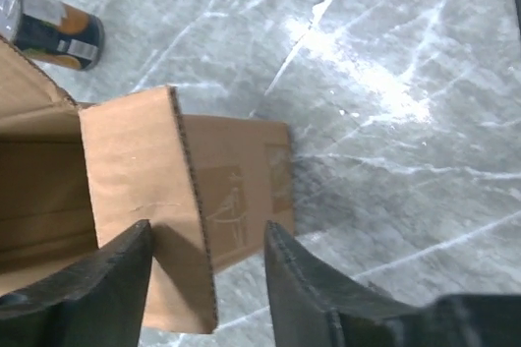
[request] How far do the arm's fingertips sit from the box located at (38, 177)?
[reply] 19.3 cm
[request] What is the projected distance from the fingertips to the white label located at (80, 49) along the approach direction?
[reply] 33.2 cm
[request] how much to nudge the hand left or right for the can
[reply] 18.2 cm to the left
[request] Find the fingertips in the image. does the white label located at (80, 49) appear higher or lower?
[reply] higher
